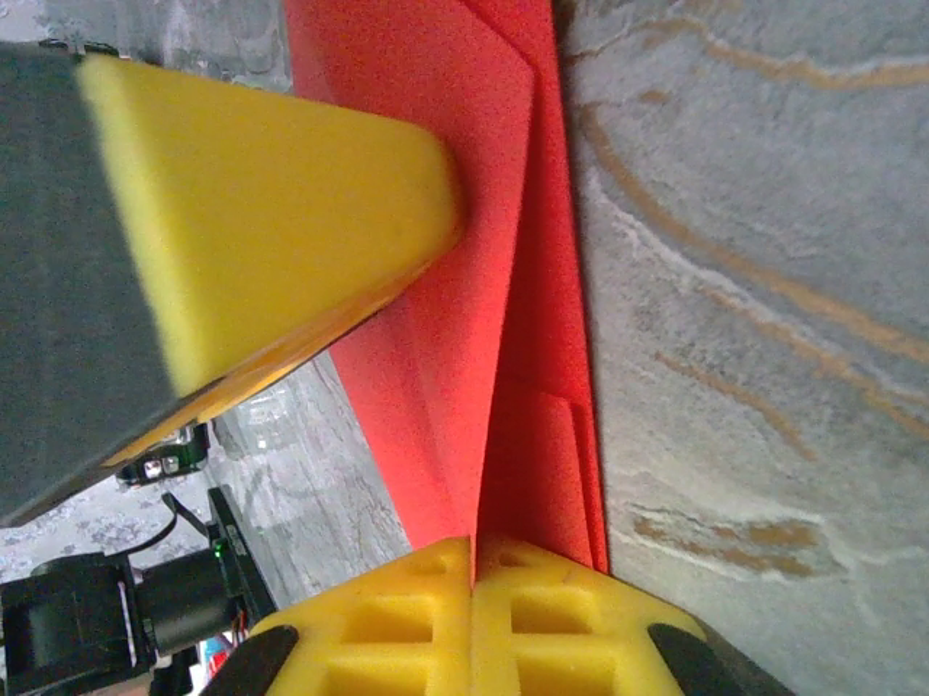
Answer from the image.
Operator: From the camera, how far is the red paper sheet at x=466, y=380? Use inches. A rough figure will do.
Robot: 4 inches from the camera.
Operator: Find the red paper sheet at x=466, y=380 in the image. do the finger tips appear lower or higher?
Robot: In the image, the finger tips appear lower than the red paper sheet at x=466, y=380.
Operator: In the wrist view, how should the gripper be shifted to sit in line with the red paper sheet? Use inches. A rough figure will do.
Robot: 0 inches left and 1 inch up, roughly.
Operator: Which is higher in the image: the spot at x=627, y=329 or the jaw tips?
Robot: In the image, the spot at x=627, y=329 appears higher than the jaw tips.
